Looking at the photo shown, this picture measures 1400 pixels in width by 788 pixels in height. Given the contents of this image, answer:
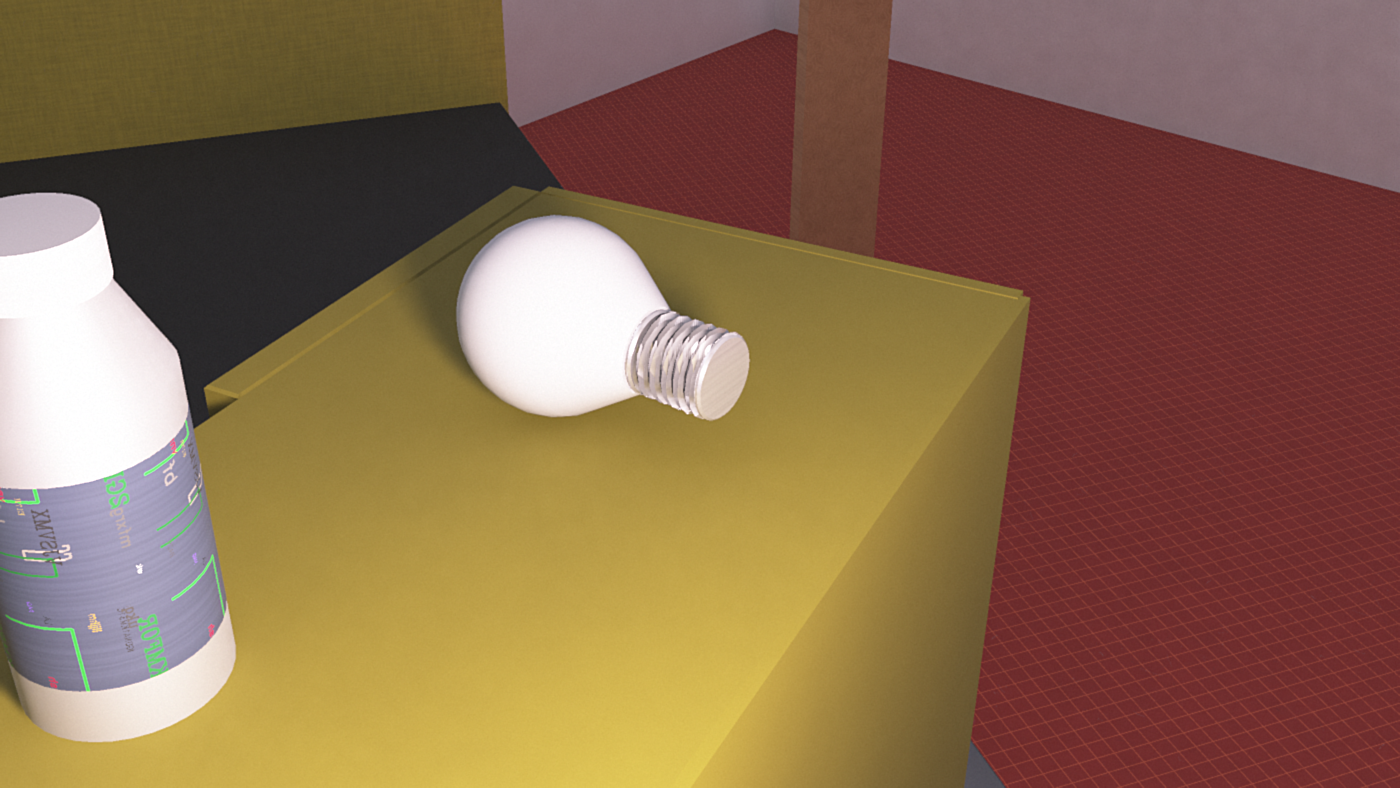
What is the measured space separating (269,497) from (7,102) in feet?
5.29

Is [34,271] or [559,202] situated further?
[559,202]

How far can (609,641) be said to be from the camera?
370mm

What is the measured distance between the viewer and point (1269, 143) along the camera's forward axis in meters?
3.72

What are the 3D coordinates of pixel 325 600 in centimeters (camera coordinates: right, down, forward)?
(-9.4, 5.2, 38.3)

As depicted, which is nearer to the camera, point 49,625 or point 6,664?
point 49,625

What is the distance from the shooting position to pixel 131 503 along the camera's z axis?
31.4cm

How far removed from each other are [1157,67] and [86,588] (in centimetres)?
384.0

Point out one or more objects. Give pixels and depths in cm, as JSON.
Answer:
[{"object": "bulb", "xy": [587, 327], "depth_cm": 42.0}]

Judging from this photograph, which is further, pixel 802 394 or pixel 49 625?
pixel 802 394

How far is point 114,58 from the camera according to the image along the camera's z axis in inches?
72.38

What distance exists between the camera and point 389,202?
176.0 centimetres

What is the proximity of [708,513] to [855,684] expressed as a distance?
0.227 feet

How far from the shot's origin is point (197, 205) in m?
1.75

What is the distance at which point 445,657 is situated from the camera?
365 mm

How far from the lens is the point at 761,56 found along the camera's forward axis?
436.0 cm

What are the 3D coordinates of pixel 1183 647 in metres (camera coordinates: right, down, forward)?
(0.692, 0.363, 2.179)

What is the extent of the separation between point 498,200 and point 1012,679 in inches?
66.07
